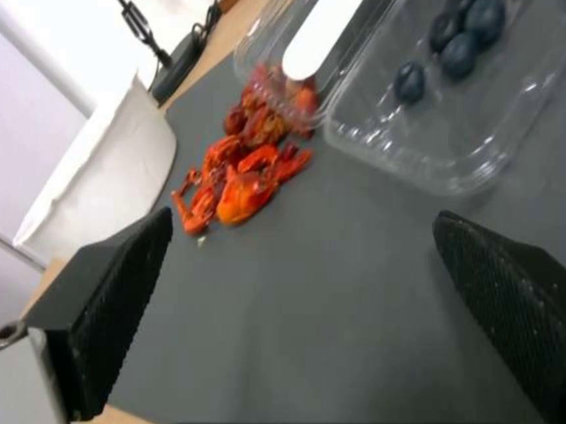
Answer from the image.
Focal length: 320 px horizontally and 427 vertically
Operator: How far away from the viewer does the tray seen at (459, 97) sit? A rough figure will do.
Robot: 17 cm
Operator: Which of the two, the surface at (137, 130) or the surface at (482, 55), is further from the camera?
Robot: the surface at (137, 130)
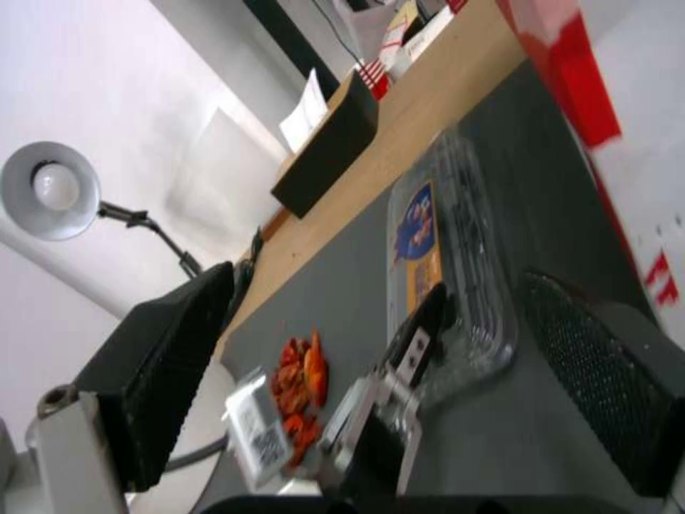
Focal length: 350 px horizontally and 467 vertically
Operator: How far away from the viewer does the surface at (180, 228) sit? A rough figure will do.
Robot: 97 cm
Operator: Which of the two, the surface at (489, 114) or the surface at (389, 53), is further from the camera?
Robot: the surface at (389, 53)
